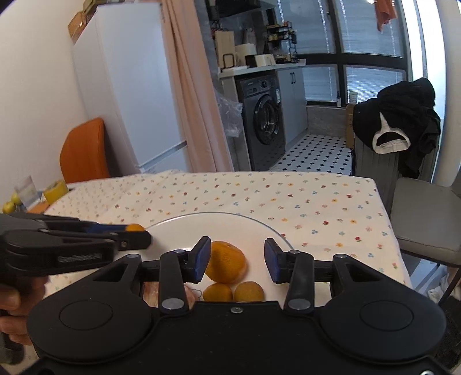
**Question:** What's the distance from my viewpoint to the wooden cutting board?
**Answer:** 132.3 centimetres

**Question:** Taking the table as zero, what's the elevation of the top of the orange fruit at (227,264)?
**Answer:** 4.7 centimetres

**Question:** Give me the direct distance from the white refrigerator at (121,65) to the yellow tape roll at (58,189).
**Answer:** 66.2 centimetres

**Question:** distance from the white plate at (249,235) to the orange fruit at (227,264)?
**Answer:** 4.4 centimetres

